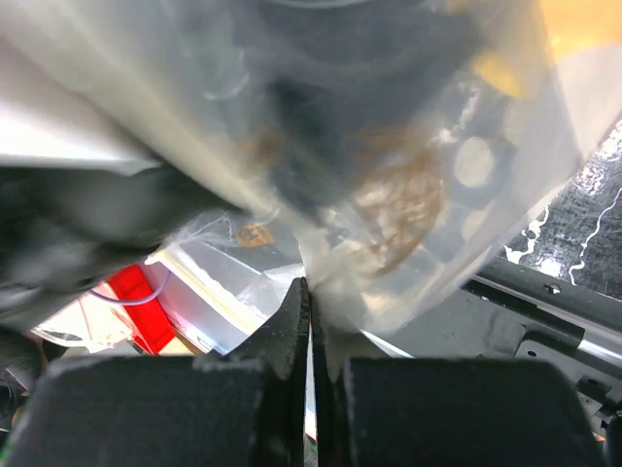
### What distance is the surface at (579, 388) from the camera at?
Approx. 27.4 centimeters.

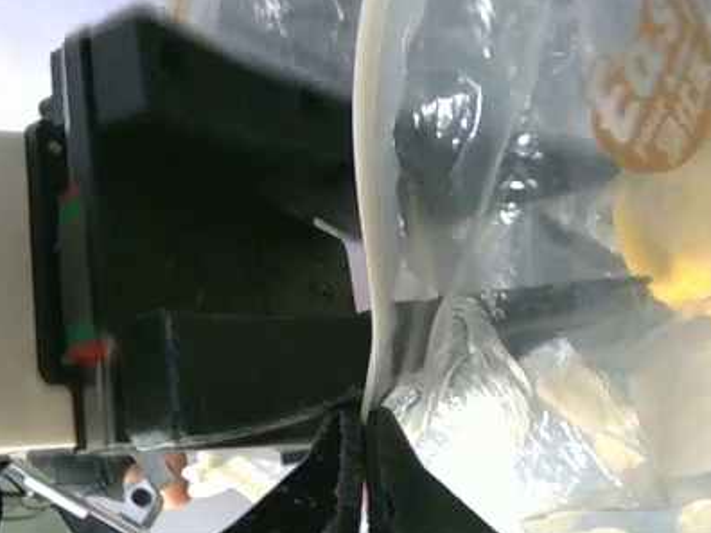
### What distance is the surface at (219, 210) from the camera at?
Approx. 15.2 centimeters.

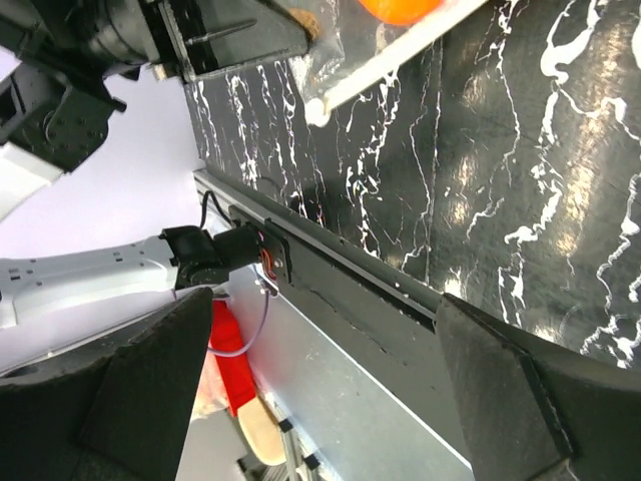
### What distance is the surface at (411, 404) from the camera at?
Approx. 41.2 centimeters.

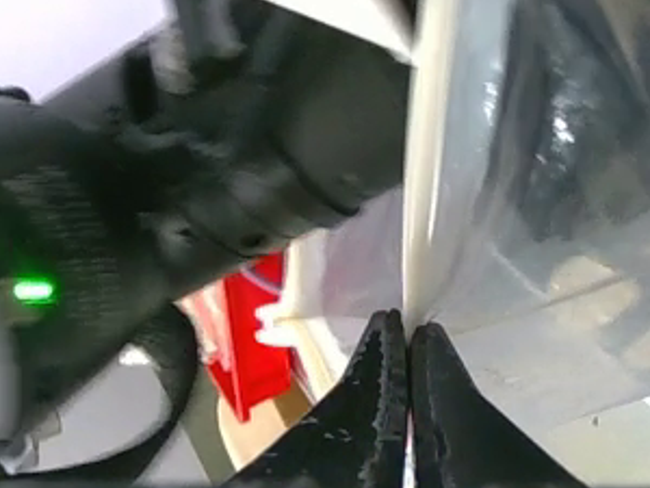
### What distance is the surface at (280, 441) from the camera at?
Approx. 9.1 centimeters.

